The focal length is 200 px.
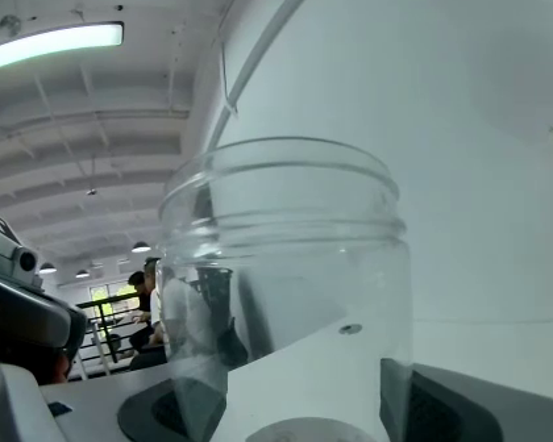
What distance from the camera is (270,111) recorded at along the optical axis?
0.926m

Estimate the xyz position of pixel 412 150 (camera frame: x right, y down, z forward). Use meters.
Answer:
(0.306, -0.174, 0.393)

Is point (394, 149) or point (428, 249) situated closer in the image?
point (428, 249)

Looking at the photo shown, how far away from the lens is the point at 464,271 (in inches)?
11.55

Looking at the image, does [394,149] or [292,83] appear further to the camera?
[292,83]

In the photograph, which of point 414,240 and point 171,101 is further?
point 171,101

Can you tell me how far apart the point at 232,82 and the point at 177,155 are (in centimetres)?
294.7

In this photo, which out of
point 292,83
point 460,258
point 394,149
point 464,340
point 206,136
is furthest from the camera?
point 206,136

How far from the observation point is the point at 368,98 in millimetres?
483

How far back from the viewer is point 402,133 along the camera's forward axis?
1.353 feet

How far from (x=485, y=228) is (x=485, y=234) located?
13 mm

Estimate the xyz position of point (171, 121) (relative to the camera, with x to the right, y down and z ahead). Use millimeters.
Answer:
(-1564, -1503, 2778)

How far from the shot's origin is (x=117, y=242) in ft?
17.334

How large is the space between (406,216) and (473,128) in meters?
0.243

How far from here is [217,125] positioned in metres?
1.523

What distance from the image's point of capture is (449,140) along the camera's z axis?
31.7 cm

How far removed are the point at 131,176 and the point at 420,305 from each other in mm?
5253

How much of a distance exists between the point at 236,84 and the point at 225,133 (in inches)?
16.17

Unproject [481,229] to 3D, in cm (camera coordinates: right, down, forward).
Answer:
(39.0, 0.0, 26.9)

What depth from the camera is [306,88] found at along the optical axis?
69.8cm

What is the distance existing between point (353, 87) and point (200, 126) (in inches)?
75.50

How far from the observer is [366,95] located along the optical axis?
0.486m

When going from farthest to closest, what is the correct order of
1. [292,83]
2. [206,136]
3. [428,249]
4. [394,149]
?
[206,136], [292,83], [394,149], [428,249]
